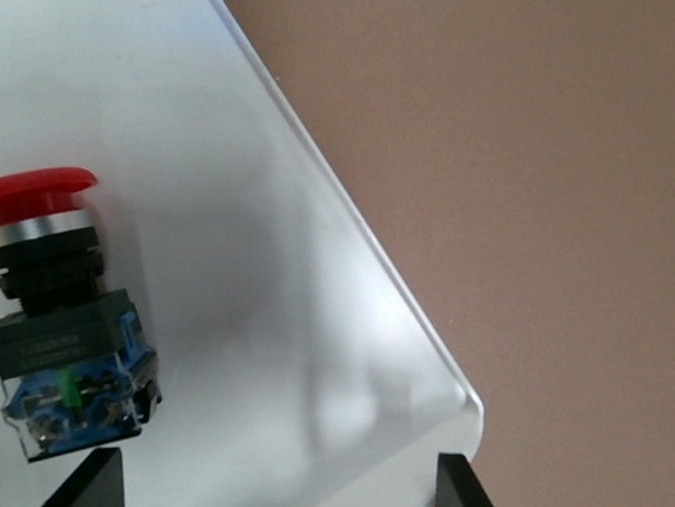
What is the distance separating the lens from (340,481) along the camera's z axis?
194 mm

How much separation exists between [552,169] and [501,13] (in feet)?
0.32

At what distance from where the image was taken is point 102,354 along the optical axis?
0.14 m

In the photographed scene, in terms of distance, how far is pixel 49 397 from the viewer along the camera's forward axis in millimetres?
145

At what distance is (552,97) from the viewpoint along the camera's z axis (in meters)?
0.33

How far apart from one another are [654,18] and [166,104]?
30.2cm

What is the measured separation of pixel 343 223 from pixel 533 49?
0.21 meters

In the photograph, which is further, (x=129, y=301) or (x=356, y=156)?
(x=356, y=156)

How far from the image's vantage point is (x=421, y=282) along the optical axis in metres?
0.32

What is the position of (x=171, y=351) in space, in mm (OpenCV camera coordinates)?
(-57, 34, 181)

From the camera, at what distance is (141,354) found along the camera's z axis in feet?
0.54

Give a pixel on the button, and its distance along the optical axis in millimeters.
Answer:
[53, 315], 143 millimeters

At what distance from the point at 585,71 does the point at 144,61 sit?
0.26m

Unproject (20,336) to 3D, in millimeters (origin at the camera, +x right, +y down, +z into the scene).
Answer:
(-88, 23, 143)

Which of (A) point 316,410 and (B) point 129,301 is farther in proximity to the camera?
(A) point 316,410

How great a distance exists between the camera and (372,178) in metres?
0.32

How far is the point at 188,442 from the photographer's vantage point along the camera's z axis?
0.18 meters

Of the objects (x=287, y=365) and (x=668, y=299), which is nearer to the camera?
(x=287, y=365)
